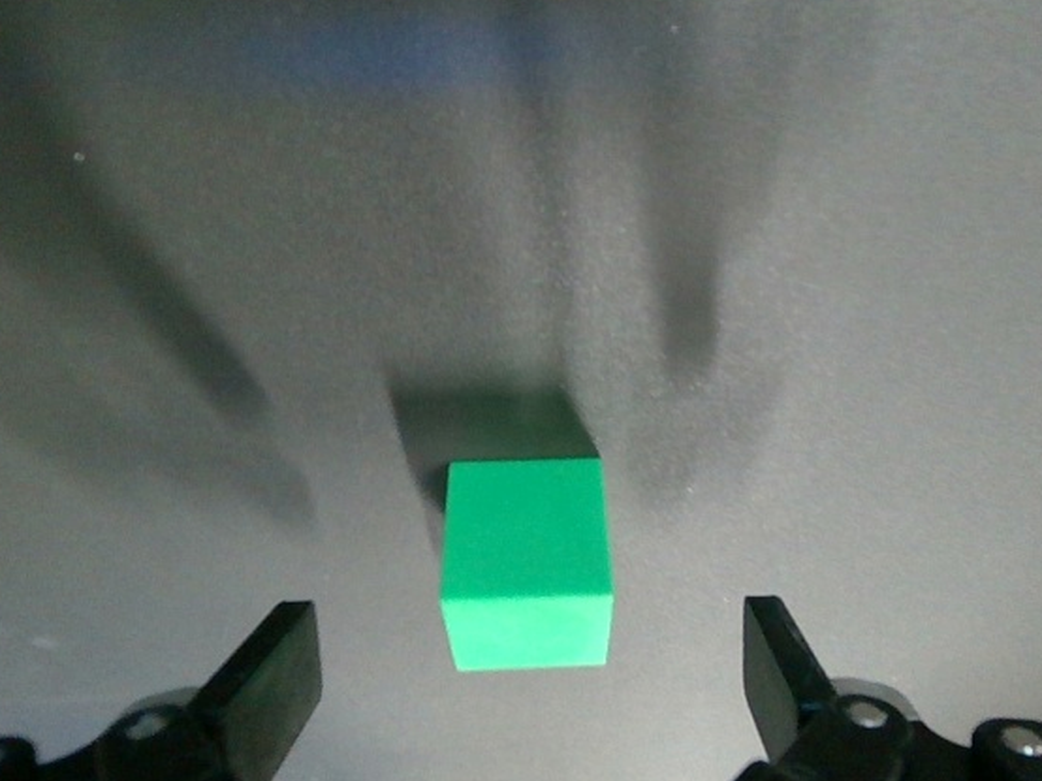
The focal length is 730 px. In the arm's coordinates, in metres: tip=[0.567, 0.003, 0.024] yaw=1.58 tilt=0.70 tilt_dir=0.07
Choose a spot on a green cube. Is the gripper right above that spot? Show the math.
Green cube: pixel (527, 561)
Where the gripper would land: (533, 647)
Offset right in the picture ≈ 0.000 m
Offset up in the picture ≈ 0.025 m
Picture right, in the arm's axes = (cos(yaw), sin(yaw)) = (cos(1.58), sin(1.58)) = (-0.009, 1.000)
Picture up, in the arm's axes = (-sin(yaw), cos(yaw)) = (-1.000, -0.009)
Move = offset right × picture right + offset up × picture up = 0.000 × (-0.009, 1.000) + 0.025 × (-1.000, -0.009) = (-0.025, 0.000) m
Goal = tip + move = (0.567, 0.003) + (-0.025, 0.000) = (0.542, 0.003) m
Distance to move = √((-0.025)² + 0.000²) = 0.025 m
Lined up (within 0.02 m)? 0.025 ≥ 0.02, so no
